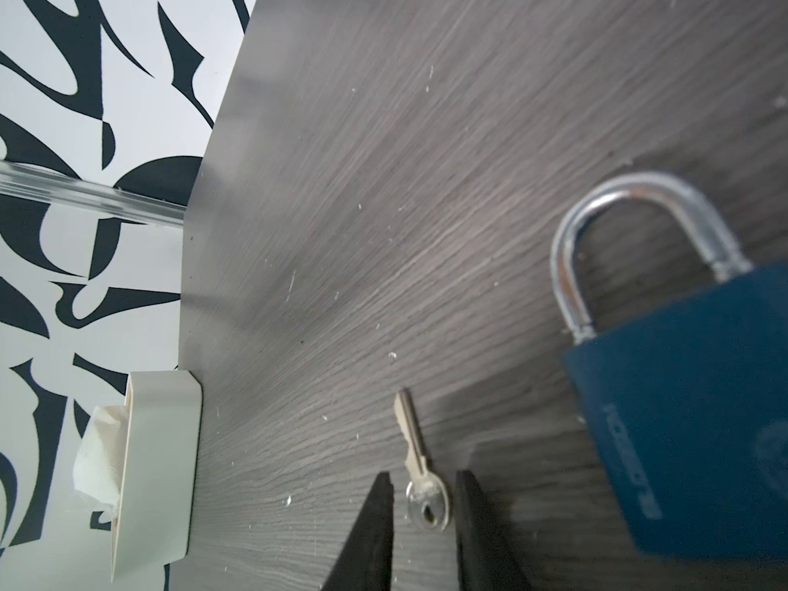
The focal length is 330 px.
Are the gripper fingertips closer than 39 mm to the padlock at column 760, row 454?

No

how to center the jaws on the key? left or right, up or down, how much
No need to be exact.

Right by 2 mm, down by 15 mm

